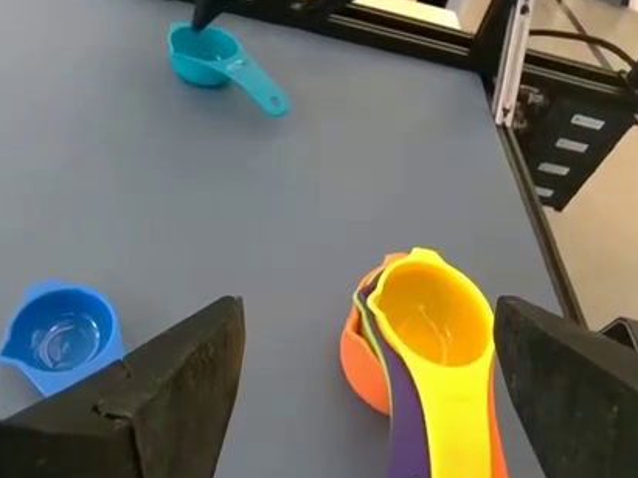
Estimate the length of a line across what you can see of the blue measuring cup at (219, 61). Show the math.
Real span: about 10.5 cm
Edges: (168, 41), (274, 83)
Span in the image = sqrt((274 - 168)^2 + (83 - 41)^2) = 114 px
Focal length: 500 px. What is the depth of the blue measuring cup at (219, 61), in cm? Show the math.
Distance = focal length * real span / span in the image = 500 * 10.5 / 114 = 46.1 cm
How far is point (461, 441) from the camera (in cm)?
24.5
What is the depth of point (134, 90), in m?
0.45
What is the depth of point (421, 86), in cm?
58.0
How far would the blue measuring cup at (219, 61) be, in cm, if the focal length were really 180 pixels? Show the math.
Distance = focal length * real span / span in the image = 180 * 10.5 / 114 = 16.6 cm
